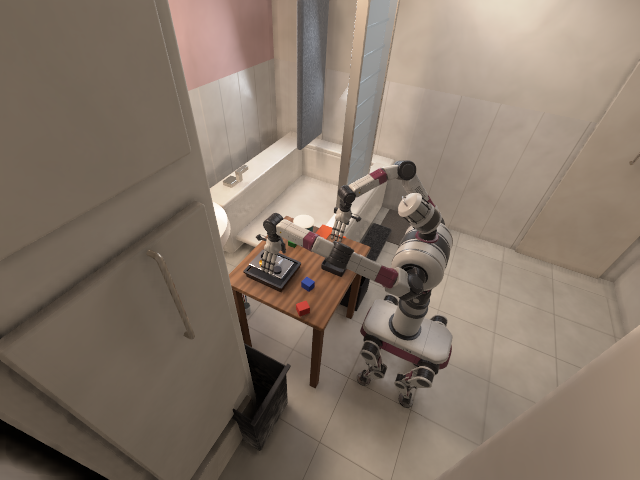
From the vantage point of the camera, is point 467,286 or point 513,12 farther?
point 467,286

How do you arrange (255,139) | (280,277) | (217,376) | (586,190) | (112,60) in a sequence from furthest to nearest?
(255,139) > (586,190) > (280,277) > (217,376) > (112,60)

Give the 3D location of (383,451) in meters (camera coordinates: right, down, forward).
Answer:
(0.386, 1.284, 1.941)

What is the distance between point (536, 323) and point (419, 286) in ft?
6.52

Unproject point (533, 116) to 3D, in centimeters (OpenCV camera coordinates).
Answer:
(171.3, -99.1, 256.5)

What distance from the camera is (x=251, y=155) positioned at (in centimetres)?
351.3

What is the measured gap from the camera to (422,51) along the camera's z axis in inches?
104.27

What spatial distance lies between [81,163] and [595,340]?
3.46 m

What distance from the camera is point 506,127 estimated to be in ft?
8.85

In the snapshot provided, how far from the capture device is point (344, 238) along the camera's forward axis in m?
2.14

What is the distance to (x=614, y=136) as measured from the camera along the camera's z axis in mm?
2385

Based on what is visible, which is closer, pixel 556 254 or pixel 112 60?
pixel 112 60

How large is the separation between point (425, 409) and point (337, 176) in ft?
7.92

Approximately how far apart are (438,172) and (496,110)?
732 mm

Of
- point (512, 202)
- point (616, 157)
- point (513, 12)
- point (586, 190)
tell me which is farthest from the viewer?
point (512, 202)

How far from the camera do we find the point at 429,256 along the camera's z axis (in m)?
1.39

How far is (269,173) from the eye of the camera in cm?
311.7

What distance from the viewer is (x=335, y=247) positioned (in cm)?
128.2

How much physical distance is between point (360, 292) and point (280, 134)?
2.27m

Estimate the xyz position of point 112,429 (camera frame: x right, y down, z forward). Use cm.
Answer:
(-55.7, 50.9, 85.8)

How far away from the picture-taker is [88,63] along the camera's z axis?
0.51 m

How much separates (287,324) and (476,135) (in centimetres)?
231.9

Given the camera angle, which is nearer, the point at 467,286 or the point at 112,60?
the point at 112,60
